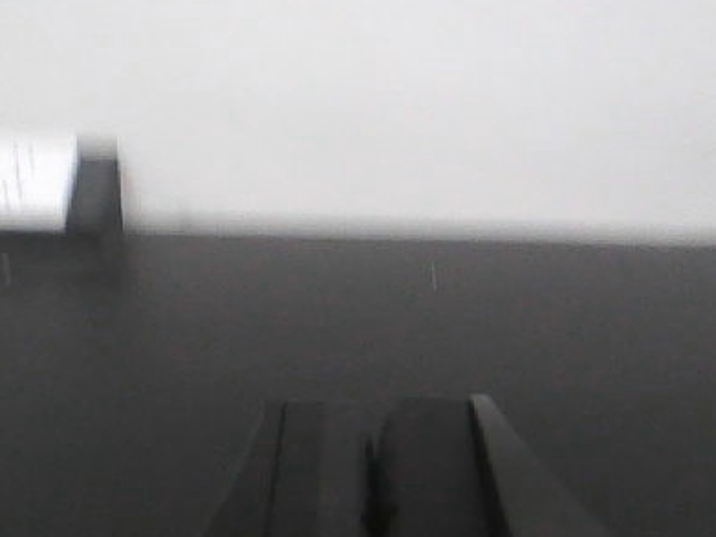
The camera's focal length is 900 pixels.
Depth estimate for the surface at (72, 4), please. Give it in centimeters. 77.0 centimeters
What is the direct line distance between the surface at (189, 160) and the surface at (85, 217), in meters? 0.110 meters
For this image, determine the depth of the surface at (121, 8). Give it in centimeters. 77.3 centimeters
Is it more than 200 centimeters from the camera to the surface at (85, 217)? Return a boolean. False
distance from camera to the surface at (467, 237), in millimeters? 844 millimeters
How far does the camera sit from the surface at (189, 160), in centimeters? 82.2 centimeters
